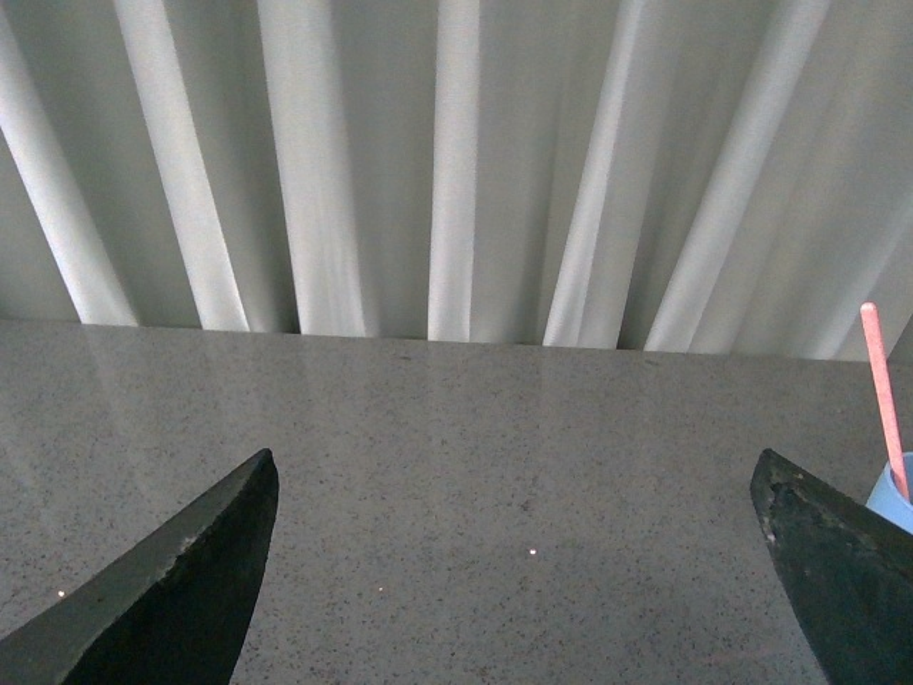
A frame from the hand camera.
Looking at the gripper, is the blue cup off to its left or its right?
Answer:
Right.
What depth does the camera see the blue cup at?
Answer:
34.4 centimeters.
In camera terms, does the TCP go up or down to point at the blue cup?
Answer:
Down.
